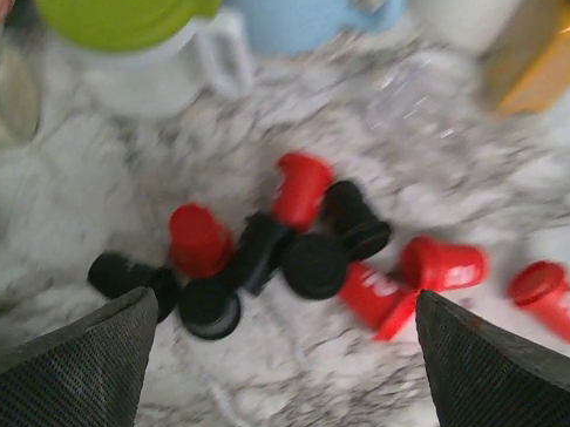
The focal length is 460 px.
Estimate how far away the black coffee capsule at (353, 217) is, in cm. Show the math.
Physical size ≈ 4.8 cm
Opposite edges: (332, 185), (377, 252)
Apparent size = √((377 − 332)² + (252 − 185)²) = 81 px
Distance from the camera = focal length × physical size ÷ apparent size = 460 × 4.8 ÷ 81 = 27.3 cm
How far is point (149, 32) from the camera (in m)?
0.229
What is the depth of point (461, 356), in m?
0.109
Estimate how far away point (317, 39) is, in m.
0.310
